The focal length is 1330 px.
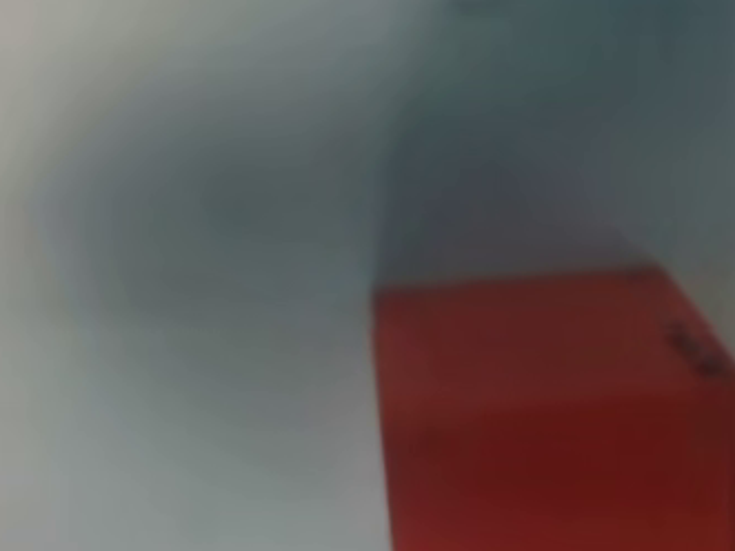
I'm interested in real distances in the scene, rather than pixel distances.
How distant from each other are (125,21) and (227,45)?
0.040 ft

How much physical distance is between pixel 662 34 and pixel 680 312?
0.035 m

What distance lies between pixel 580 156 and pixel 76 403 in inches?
2.82

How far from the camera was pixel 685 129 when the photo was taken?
16.7cm

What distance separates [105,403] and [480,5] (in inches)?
2.72

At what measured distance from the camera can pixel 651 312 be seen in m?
0.157

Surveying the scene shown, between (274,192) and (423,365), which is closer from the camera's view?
(423,365)

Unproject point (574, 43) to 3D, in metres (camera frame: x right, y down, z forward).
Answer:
(0.025, -0.029, 0.164)

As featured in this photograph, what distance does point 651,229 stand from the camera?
0.559 ft

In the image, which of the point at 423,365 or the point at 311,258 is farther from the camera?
the point at 311,258

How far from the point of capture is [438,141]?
0.548 feet

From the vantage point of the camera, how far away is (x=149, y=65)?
164 millimetres

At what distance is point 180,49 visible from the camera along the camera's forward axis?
0.537 ft

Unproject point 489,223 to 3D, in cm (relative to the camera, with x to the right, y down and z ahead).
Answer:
(1.6, -0.7, 17.0)

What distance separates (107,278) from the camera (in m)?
0.170

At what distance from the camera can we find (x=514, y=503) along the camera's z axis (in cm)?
13.8

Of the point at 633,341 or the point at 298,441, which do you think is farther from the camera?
the point at 298,441

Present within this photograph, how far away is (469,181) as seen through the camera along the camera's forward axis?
0.168 metres

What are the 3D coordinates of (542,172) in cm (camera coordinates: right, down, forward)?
(2.2, -1.3, 16.8)
